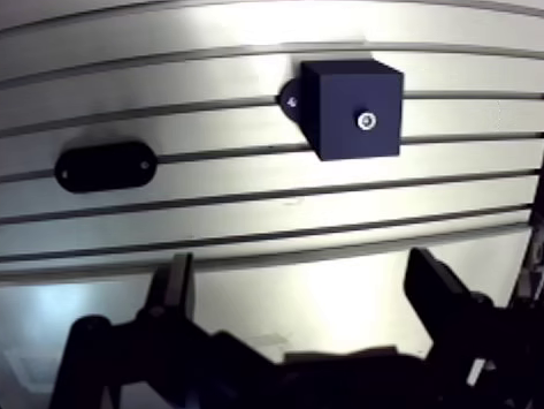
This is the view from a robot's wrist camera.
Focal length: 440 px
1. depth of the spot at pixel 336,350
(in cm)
57.2 cm.
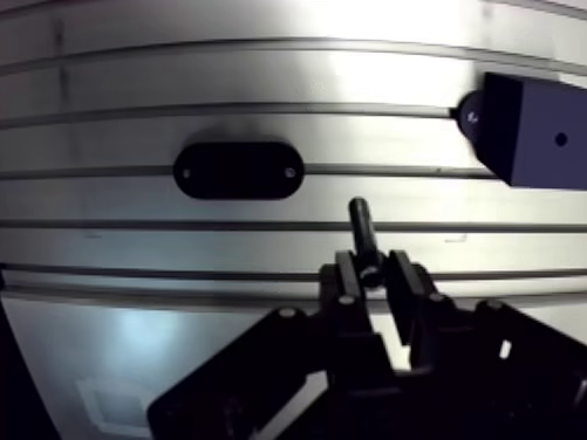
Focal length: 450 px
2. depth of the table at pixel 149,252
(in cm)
39.3 cm.
